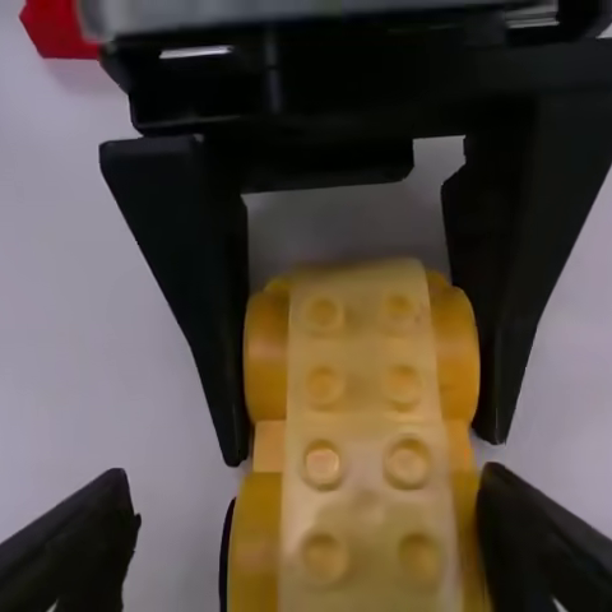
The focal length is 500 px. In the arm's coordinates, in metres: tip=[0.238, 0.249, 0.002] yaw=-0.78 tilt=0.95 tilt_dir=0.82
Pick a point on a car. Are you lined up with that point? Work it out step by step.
Car: at (370, 420)
Spot straight below the gripper: (306, 495)
Offset right in the picture ~ 0.013 m
Offset up in the picture ~ 0.014 m
Picture right, in the arm's axes = (cos(yaw), sin(yaw)) = (cos(-0.78), sin(-0.78)) = (0.711, -0.703)
Picture up, in the arm's axes = (-sin(yaw), cos(yaw)) = (0.703, 0.711)
Move = offset right * picture right + offset up * picture up = 0.013 * (0.711, -0.703) + 0.014 * (0.703, 0.711) = (0.019, 0.001) m
Target = tip + move = (0.238, 0.249) + (0.019, 0.001) = (0.257, 0.250) m
Distance to move = sqrt(0.019**2 + 0.001**2) = 0.019 m
Lined up (within 0.02 m)? 0.019 < 0.02, so yes
